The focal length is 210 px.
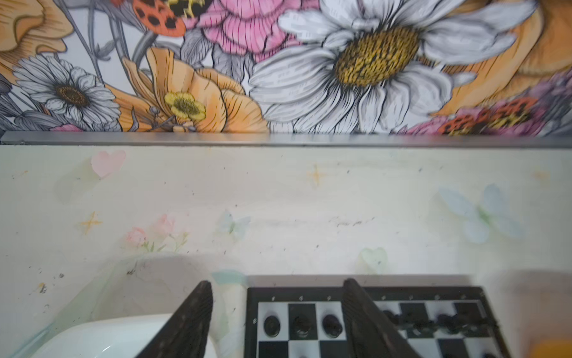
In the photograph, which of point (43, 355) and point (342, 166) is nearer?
point (43, 355)

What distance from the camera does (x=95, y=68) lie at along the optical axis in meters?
0.283

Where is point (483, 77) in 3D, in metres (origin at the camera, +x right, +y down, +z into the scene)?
(0.290, -0.139, 0.322)

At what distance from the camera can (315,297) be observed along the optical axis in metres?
0.252

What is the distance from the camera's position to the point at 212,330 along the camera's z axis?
0.799 ft

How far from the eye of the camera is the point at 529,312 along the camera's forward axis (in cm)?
27.7

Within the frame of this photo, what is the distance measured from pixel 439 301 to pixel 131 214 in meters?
0.406

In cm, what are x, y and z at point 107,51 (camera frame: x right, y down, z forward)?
(-23.1, -15.4, 26.5)

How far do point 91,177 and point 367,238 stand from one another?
0.420 meters

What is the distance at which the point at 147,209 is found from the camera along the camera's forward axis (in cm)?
30.3

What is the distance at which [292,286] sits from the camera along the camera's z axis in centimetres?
27.0

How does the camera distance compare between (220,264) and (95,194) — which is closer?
(220,264)

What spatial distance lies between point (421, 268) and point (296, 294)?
17.0cm

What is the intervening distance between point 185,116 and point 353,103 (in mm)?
286

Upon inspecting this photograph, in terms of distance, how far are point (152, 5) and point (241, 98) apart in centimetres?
14.6

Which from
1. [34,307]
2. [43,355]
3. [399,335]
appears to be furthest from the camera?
[34,307]

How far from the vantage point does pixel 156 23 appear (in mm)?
240

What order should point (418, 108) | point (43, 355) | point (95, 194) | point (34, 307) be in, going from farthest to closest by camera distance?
point (418, 108), point (95, 194), point (34, 307), point (43, 355)

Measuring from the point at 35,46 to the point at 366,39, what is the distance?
417 millimetres

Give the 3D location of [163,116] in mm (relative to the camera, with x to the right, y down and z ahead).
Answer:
(-213, -101, 362)

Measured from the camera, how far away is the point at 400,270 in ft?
0.947

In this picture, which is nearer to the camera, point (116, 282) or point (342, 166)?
point (116, 282)

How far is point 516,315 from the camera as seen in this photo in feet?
0.900
